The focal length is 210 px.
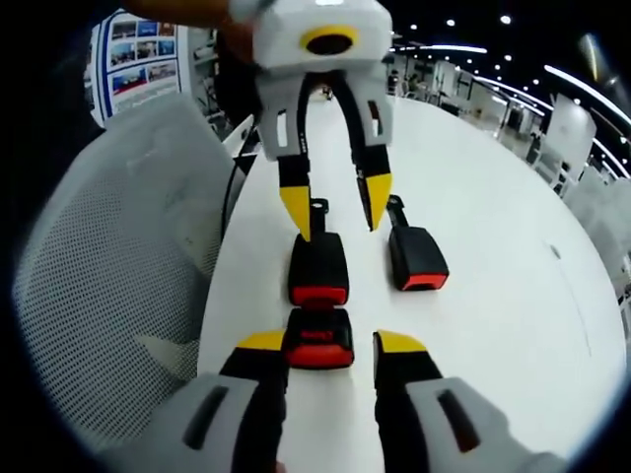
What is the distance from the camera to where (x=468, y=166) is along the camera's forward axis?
0.42m

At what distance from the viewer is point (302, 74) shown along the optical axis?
0.11 meters

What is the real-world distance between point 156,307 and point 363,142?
0.23 m

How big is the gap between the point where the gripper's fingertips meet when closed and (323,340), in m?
0.01

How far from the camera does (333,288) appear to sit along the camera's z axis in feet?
0.53

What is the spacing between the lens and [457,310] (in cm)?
17.4

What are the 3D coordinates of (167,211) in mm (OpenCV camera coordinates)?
(-169, -33, 180)

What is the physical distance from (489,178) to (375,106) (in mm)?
477

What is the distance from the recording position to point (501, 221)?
0.909 ft

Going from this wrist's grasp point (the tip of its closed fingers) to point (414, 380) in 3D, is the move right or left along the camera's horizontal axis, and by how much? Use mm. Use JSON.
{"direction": "right", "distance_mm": 33}

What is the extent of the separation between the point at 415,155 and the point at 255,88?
16.48 inches

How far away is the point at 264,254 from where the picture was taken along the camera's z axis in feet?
0.72

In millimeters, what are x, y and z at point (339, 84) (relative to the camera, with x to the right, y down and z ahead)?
(12, -115, 121)

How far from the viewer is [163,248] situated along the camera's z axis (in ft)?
0.55

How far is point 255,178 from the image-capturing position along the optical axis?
1.072 feet

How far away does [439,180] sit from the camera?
1.138 feet

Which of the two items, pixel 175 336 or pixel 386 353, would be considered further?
pixel 175 336

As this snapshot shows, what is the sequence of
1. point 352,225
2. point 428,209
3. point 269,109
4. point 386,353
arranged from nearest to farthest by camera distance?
1. point 386,353
2. point 269,109
3. point 352,225
4. point 428,209

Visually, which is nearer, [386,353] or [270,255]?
[386,353]

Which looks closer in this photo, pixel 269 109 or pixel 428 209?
pixel 269 109

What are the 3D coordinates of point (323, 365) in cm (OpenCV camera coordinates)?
(0.1, 8.7, 12.8)

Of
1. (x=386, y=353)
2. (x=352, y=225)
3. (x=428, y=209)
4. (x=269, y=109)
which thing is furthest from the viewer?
(x=428, y=209)

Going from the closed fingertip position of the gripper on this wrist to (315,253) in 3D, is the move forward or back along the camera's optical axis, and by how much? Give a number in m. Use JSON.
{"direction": "forward", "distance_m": 0.058}

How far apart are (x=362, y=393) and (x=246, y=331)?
110 millimetres

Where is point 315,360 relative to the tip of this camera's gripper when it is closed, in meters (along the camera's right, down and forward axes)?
(-0.009, 0.020, 0.002)

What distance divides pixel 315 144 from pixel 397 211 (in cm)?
27.1
